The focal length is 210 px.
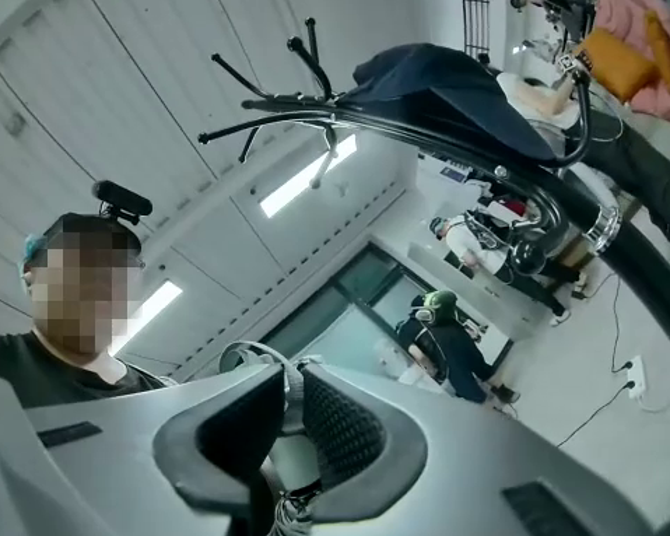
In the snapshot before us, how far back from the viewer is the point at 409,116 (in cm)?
21.7

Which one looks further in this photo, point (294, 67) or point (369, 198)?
point (369, 198)

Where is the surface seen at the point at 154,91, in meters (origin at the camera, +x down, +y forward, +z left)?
(-1.151, 0.783, 1.097)

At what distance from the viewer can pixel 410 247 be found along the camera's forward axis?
2891 millimetres

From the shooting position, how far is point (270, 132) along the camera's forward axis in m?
1.597

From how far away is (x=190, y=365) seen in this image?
258.7 cm

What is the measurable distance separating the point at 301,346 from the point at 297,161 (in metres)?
2.512

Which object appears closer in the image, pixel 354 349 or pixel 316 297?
pixel 354 349

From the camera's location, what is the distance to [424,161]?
4.074m

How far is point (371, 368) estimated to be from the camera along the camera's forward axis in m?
2.739

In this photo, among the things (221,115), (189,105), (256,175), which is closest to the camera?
(189,105)

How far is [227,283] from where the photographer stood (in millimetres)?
2290

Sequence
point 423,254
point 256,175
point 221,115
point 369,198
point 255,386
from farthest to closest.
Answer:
1. point 369,198
2. point 423,254
3. point 256,175
4. point 221,115
5. point 255,386

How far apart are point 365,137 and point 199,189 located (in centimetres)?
209.2

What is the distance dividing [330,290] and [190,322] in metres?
2.128

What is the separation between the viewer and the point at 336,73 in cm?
165.1

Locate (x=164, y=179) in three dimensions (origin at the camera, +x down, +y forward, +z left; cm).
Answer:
(-67.2, 118.3, 125.6)

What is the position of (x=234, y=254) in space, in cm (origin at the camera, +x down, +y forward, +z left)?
(-15.1, 211.4, 109.0)

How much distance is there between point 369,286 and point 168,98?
3.261 m

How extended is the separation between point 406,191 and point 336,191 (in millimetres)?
1684

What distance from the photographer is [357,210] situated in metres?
3.344

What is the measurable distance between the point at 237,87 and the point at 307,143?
0.876 metres

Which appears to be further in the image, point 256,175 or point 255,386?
point 256,175
